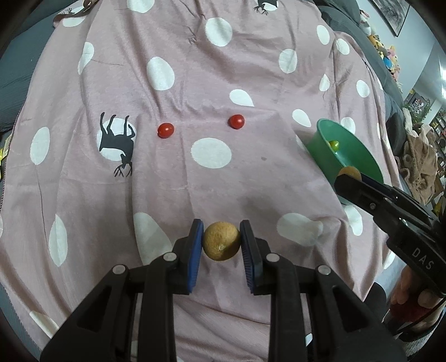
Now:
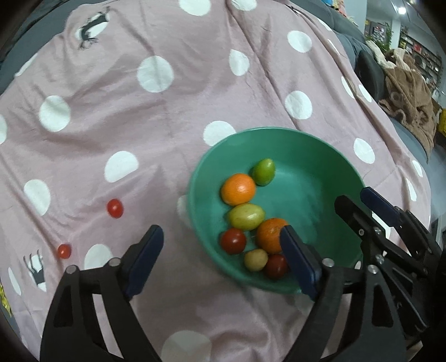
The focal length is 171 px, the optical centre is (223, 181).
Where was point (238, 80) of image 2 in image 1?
[319, 93]
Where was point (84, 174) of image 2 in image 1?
[213, 86]
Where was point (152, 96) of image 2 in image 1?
[280, 72]
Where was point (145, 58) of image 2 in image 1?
[289, 48]
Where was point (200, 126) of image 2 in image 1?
[292, 106]
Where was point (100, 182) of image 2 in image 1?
[227, 99]
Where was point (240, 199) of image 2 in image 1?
hidden
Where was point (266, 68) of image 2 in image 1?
[338, 94]
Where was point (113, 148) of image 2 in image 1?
[239, 85]
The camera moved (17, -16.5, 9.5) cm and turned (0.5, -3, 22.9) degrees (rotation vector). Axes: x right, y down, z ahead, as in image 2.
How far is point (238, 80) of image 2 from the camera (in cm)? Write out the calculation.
Match in image 1: (319, 93)
Lens distortion: too large to triangulate
Estimated depth ~ 34.4 cm
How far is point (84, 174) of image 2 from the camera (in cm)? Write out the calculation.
Match in image 1: (213, 86)
Lens distortion: too large to triangulate
Estimated depth ~ 23.3 cm
